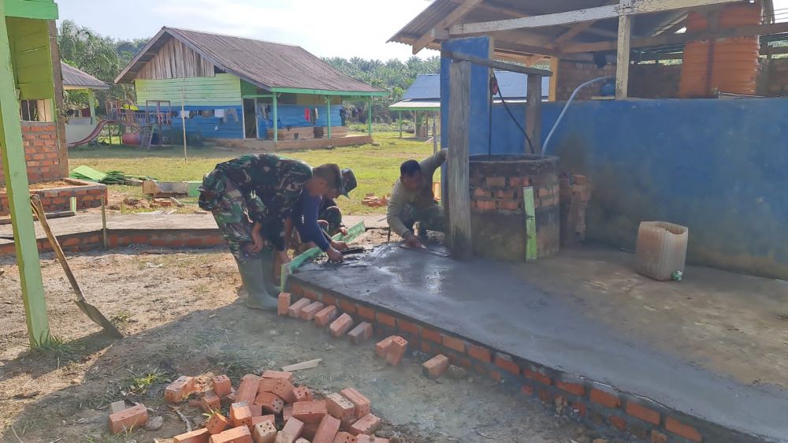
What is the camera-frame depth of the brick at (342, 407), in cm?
280.3
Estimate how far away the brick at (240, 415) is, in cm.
270.7
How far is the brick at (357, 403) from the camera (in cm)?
287.5
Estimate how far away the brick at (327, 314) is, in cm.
400.8
